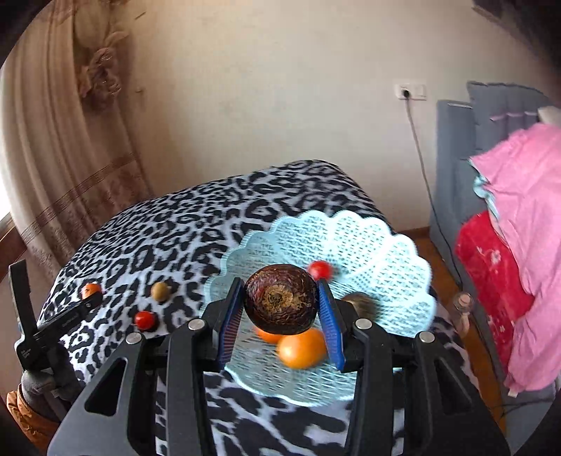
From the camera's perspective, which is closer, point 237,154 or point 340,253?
point 340,253

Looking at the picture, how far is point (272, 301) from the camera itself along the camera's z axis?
10.5 centimetres

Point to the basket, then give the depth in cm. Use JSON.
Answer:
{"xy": [368, 246], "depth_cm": 23.8}

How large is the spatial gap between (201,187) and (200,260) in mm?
303

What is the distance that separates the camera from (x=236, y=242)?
0.343m

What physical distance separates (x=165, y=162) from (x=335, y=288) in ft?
3.876

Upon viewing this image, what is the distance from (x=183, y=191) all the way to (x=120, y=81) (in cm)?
101.2

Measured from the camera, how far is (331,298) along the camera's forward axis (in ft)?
0.310

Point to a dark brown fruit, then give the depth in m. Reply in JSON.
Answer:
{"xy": [281, 303], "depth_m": 0.104}

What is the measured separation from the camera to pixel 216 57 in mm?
750

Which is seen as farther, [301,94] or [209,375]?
[301,94]

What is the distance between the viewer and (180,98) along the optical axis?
34.16 inches

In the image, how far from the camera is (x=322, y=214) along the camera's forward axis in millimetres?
266

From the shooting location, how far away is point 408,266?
0.613ft

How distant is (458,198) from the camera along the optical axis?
31.33 inches

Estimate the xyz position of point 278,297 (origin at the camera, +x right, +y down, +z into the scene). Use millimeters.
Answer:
(0, 34, 105)

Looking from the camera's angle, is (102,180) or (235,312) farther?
(102,180)

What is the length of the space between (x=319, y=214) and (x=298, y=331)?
185mm

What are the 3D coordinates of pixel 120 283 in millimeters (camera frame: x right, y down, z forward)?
(-291, 100, 314)
